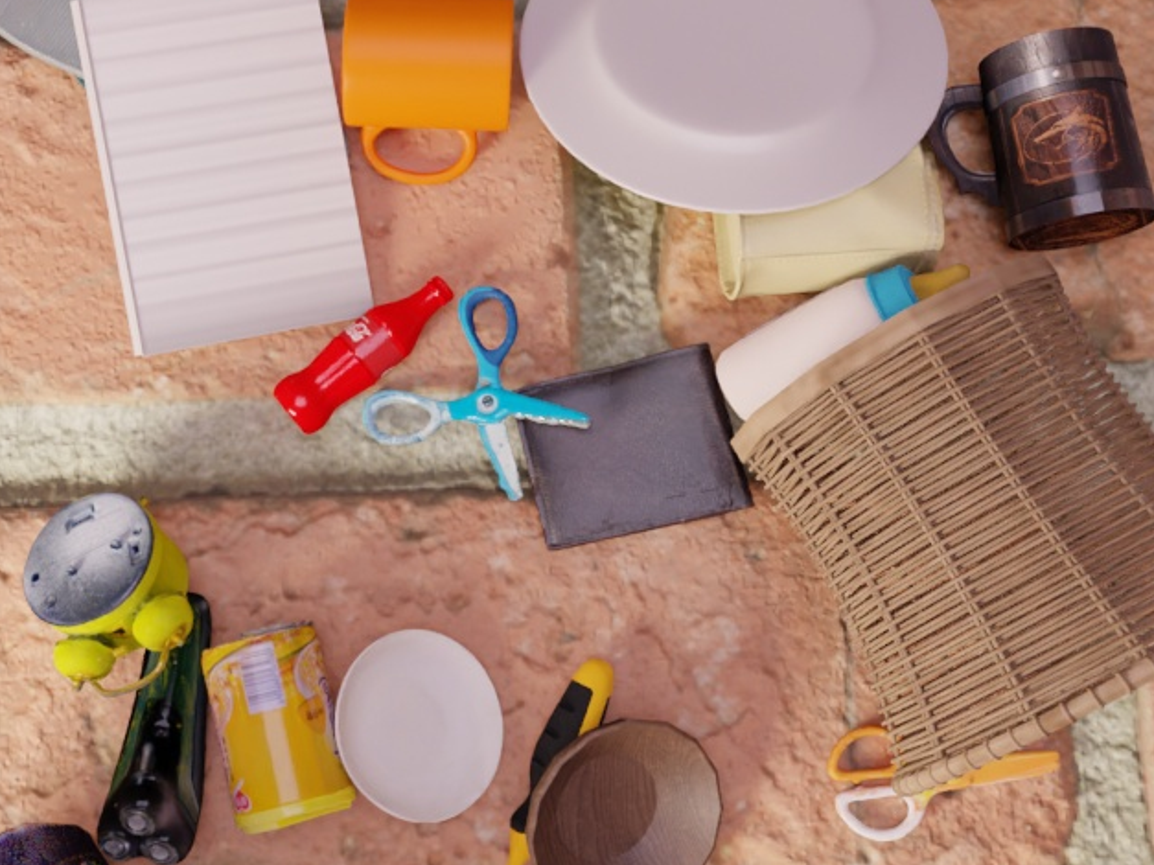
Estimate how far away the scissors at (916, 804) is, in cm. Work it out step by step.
Edges: (837, 739), (1056, 771)
Physical size across the line of sight ≈ 12.2 cm
Apparent size = √((1056 - 837)² + (771 - 739)²) = 221 px
Focal length ≈ 1690 px
Depth = focal length · physical size / apparent size = 1690 · 12.2 / 221 = 93.3 cm
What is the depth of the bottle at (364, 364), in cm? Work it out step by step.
Edges: (288, 414), (447, 284)
Physical size across the line of sight ≈ 12.0 cm
Apparent size = √((447 - 288)² + (414 - 284)²) = 205 px
Depth = focal length · physical size / apparent size = 1690 · 12.0 / 205 = 98.9 cm
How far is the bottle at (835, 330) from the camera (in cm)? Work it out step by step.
Edges: (733, 413), (961, 264)
Physical size across the line of sight ≈ 15.0 cm
Apparent size = √((961 - 733)² + (413 - 264)²) = 272 px
Depth = focal length · physical size / apparent size = 1690 · 15.0 / 272 = 93.2 cm
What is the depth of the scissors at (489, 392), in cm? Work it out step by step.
Edges: (510, 296), (374, 441)
Physical size across the line of sight ≈ 11.5 cm
Apparent size = √((510 - 374)² + (441 - 296)²) = 199 px
Depth = focal length · physical size / apparent size = 1690 · 11.5 / 199 = 97.7 cm
